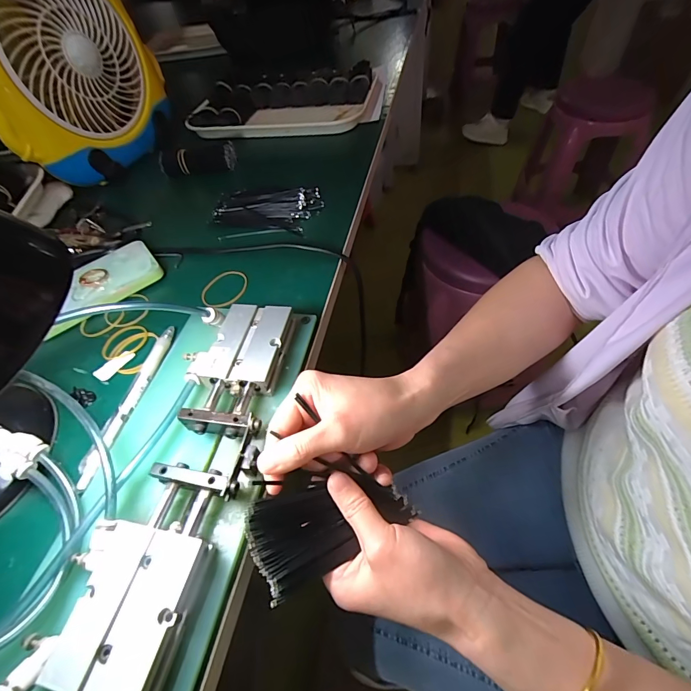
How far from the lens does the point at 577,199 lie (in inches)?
58.43

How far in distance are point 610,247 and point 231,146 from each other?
0.48 meters

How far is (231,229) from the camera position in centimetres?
44.3

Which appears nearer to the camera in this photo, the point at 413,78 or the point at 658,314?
the point at 658,314

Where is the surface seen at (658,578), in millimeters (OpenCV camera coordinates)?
(195, 145, 235)

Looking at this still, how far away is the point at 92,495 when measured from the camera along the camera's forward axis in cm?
25.7

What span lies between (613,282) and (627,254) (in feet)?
0.08

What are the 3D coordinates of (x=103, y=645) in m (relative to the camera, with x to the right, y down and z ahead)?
(-0.120, 0.148, 0.187)

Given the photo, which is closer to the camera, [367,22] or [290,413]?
[290,413]

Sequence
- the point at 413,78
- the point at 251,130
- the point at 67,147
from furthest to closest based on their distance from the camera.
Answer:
the point at 413,78 > the point at 251,130 > the point at 67,147

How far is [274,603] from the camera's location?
0.21 metres

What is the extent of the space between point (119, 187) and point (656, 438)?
0.68 m

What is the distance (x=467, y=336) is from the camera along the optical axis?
11.57 inches

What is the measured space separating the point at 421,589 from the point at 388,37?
4.138ft

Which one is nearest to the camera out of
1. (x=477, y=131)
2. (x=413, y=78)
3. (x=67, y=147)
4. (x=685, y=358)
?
(x=685, y=358)

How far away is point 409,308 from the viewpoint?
3.240ft

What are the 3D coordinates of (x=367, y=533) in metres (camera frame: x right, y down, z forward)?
(0.013, 0.107, 0.216)

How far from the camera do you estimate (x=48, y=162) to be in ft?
1.61

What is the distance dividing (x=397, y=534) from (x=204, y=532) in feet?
0.39

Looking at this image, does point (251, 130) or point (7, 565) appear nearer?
point (7, 565)

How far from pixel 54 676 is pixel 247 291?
29.3 cm

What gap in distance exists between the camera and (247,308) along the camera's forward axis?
1.042 feet

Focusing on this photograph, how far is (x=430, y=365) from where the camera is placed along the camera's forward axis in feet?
0.88
